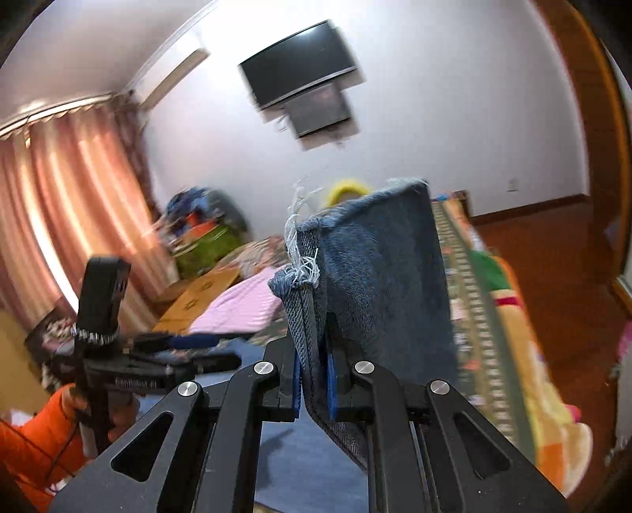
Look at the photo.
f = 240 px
**Distance of the surface at (210,394) from the lens? (in centimeters)**
7.0cm

**Distance of the surface at (277,90) from the lens? (in centimeters)**
136.9cm

**in the picture how much farther away the surface at (271,193) is than the surface at (177,309)
(in centimeters)**
87.9cm

